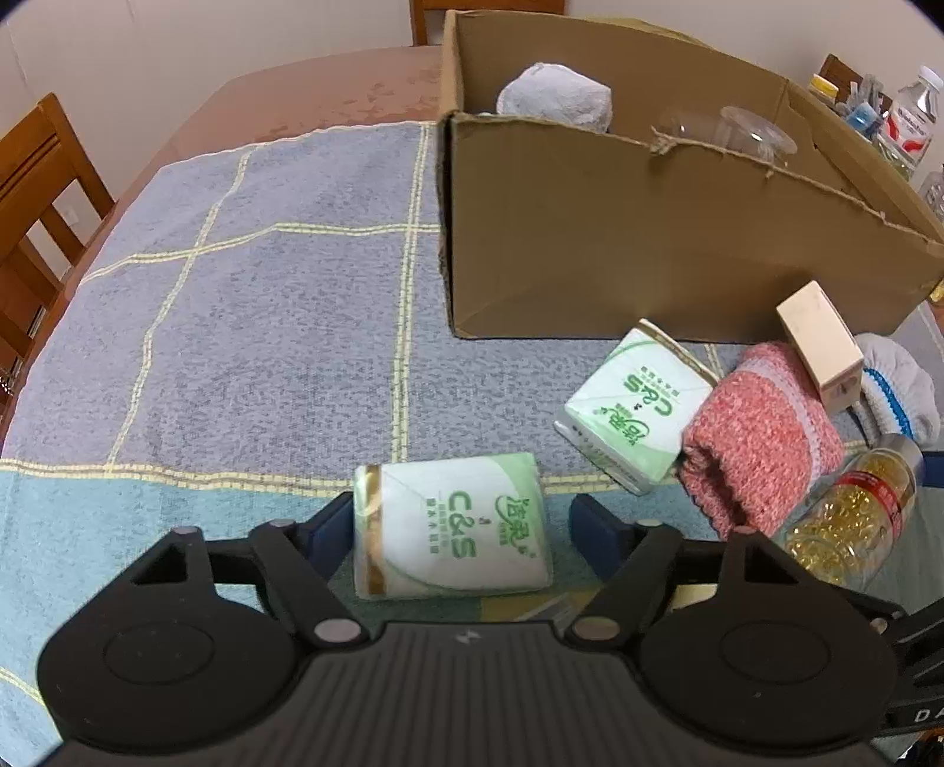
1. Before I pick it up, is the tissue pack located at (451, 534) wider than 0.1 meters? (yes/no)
No
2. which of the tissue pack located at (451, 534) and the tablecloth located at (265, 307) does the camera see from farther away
tablecloth
